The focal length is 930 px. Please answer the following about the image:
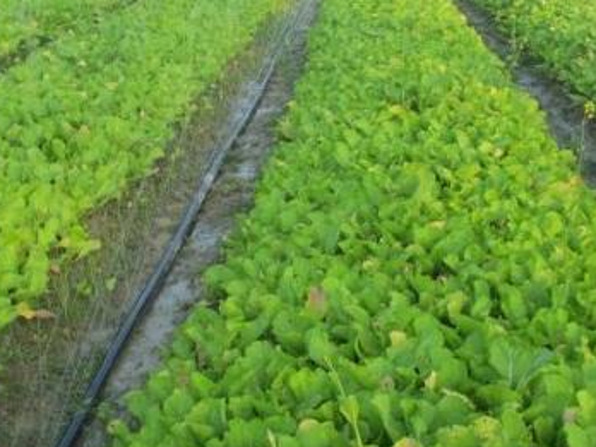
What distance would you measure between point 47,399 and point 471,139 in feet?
10.2

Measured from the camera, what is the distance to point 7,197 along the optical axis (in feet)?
19.0

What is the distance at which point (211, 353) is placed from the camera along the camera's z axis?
3.40m

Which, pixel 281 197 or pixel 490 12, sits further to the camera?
pixel 490 12

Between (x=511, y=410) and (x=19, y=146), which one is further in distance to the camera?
(x=19, y=146)

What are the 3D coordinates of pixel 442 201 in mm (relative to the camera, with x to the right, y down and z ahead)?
(759, -116, 4931)

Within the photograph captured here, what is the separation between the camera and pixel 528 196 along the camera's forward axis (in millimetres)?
4869

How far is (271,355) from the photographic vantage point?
3.22 m

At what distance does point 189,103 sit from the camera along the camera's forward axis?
9.99m

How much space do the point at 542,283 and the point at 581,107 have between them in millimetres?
7678

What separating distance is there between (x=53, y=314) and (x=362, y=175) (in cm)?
203

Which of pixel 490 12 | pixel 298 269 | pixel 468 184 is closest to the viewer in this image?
pixel 298 269

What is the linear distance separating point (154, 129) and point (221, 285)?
4175 millimetres

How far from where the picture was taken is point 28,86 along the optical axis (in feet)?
26.9

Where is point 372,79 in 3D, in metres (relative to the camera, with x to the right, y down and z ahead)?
(0.63, -1.22, 7.96)

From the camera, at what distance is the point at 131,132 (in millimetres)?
7734

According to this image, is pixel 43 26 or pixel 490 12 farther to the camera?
pixel 490 12

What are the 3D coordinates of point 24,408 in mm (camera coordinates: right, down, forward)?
(-1538, 1041, 5110)

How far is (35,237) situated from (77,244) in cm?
32

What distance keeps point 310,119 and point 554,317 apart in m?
3.90

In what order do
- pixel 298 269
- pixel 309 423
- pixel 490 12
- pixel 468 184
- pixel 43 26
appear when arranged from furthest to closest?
pixel 490 12 → pixel 43 26 → pixel 468 184 → pixel 298 269 → pixel 309 423

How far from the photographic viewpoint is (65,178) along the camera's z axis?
647 centimetres

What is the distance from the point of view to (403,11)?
12.0 meters
